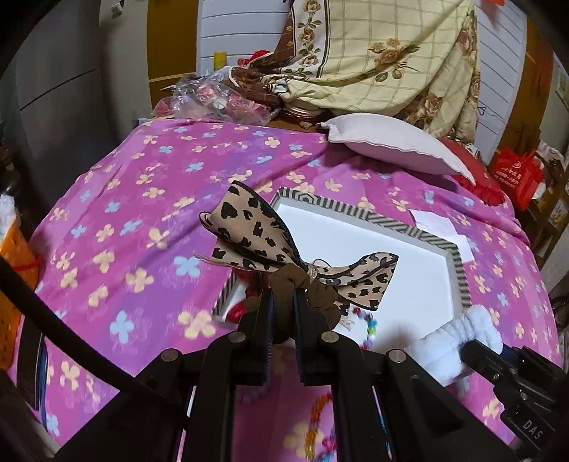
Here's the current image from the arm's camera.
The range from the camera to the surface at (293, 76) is 670 mm.
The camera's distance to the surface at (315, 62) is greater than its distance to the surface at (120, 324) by 474 mm.
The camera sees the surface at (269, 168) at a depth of 409 mm.
